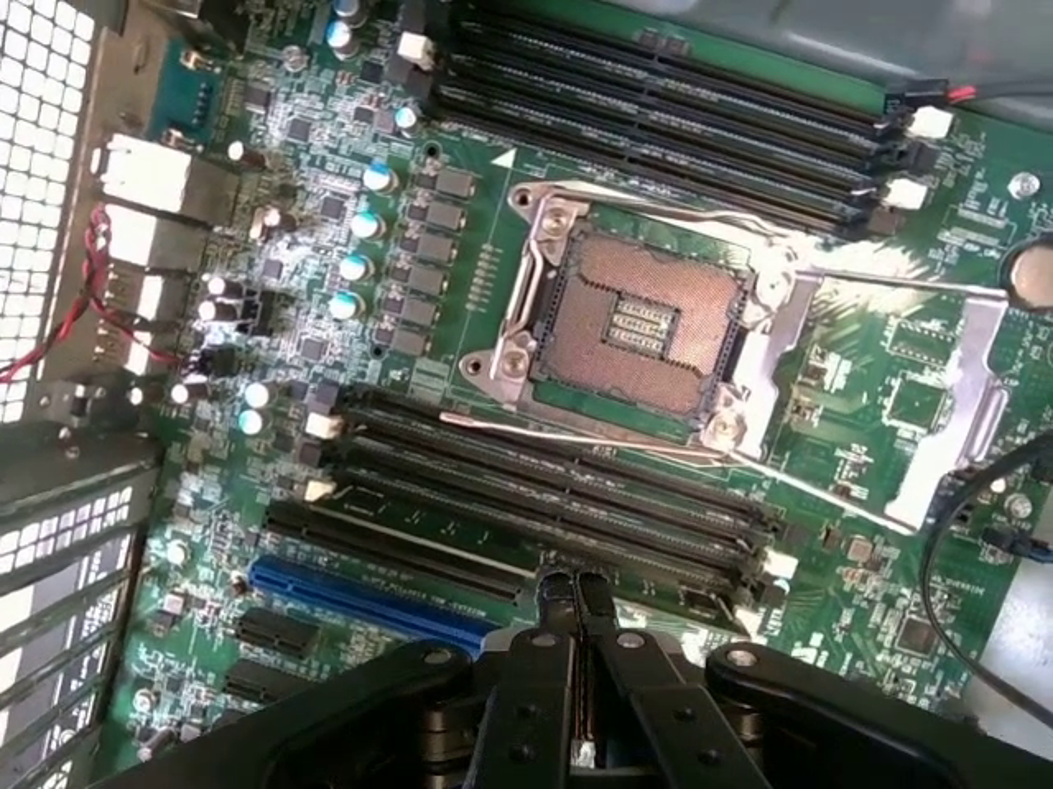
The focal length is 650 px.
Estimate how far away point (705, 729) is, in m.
0.079
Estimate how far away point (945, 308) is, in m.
0.200
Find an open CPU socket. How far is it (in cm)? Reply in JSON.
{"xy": [634, 329], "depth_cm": 20.7}
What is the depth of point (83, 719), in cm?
22.4
